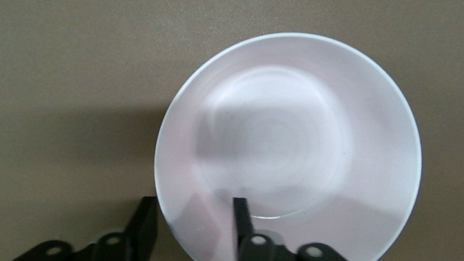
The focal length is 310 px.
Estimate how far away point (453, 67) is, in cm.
18.2
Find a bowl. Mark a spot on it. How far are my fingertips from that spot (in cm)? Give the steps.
Where the fingertips would meet: pixel (193, 214), depth ~ 16.4 cm
Bowl: pixel (292, 142), depth ~ 17.9 cm
Forward = object depth - fingertip depth = 17.9 - 16.4 = 1.5 cm
Right of the fingertips ~ 5.5 cm
Down from the fingertips ~ -3.6 cm
Distance = sqrt(forward**2 + right**2 + down**2) = sqrt(1.5**2 + 5.5**2 + (-3.6)**2) = 6.7 cm
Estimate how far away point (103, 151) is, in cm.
18.0
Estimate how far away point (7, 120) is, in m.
0.178
